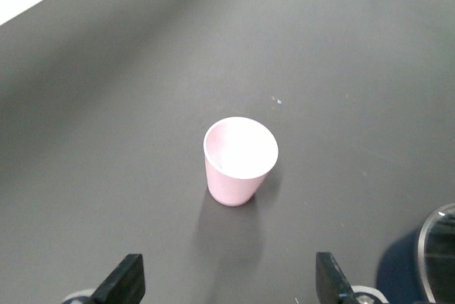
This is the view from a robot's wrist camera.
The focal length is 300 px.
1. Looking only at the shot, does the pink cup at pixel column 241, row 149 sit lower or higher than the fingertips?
The pink cup at pixel column 241, row 149 is higher in the shot.
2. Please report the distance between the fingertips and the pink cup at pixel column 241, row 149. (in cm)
The pink cup at pixel column 241, row 149 is 19.4 cm away.
